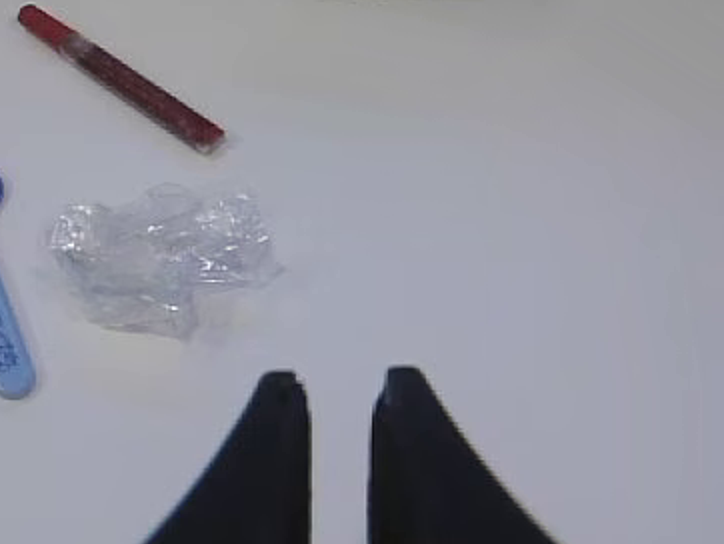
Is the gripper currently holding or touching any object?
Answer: No, the gripper's jaws are open and there is nothing between them.
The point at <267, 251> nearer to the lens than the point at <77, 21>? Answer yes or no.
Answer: yes
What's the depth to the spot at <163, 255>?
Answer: 41.2 cm
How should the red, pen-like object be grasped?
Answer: Across its narrow width, near the middle
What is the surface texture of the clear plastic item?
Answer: Crinkled and shiny
